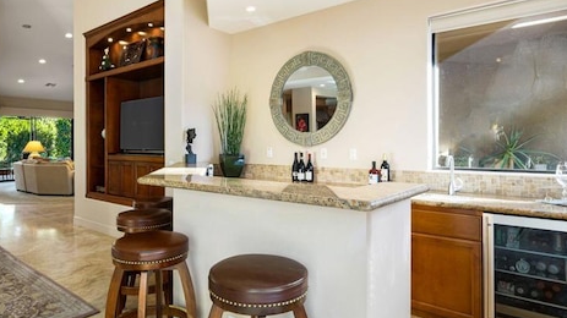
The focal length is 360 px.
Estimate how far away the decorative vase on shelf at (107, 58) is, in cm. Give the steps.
Opposite edges: (106, 46), (106, 70)
Real span ~ 35.8 cm
Span in the image = 70 - 46 = 24 px
Distance from the camera = focal length * real span / span in the image = 360 * 35.8 / 24 = 537.0 cm
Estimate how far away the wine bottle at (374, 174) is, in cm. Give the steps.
Opposite edges: (375, 161), (373, 184)
Real span ~ 20.5 cm
Span in the image = sqrt((375 - 373)**2 + (184 - 161)**2) = 23 px
Distance from the camera = focal length * real span / span in the image = 360 * 20.5 / 23 = 320.9 cm
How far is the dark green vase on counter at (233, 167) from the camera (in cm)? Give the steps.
Opposite edges: (219, 164), (245, 164)
Real span ~ 29.6 cm
Span in the image = 245 - 219 = 26 px
Distance from the camera = focal length * real span / span in the image = 360 * 29.6 / 26 = 409.8 cm
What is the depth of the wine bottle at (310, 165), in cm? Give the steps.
Opposite edges: (309, 153), (309, 182)
Real span ~ 30.8 cm
Span in the image = 182 - 153 = 29 px
Distance from the camera = focal length * real span / span in the image = 360 * 30.8 / 29 = 382.3 cm
